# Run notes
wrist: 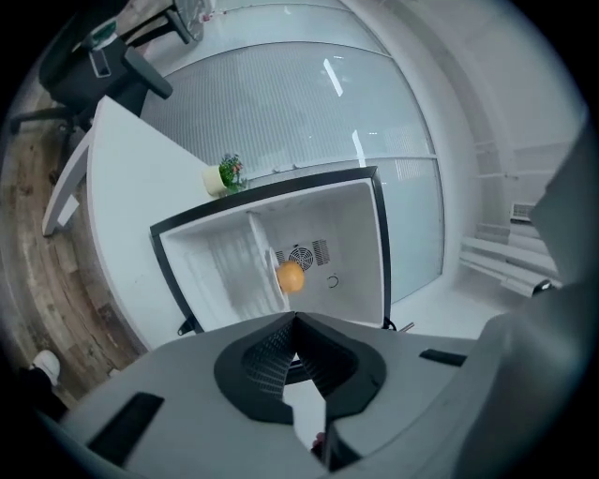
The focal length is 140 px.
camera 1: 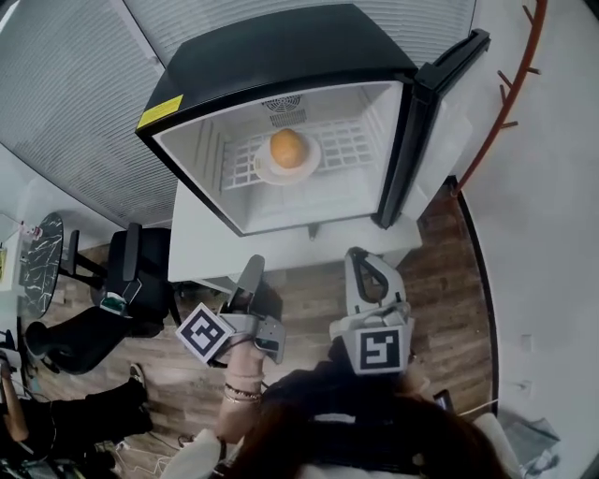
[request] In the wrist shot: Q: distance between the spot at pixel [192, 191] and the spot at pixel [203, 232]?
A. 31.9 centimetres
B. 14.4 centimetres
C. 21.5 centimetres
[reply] C
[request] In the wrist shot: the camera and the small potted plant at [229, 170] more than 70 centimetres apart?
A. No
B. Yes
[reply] A
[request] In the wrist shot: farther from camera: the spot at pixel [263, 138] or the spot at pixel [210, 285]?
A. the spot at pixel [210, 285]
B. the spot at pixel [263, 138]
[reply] B
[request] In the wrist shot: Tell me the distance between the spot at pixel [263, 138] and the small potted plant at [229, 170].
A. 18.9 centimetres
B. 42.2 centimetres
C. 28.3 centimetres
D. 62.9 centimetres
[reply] C
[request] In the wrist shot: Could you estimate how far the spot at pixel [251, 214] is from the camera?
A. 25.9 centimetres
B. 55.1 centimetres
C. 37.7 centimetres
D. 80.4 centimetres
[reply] A
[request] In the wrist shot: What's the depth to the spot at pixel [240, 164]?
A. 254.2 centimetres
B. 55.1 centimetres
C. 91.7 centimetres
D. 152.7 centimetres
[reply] B
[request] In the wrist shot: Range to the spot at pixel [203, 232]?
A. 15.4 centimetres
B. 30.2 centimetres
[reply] B
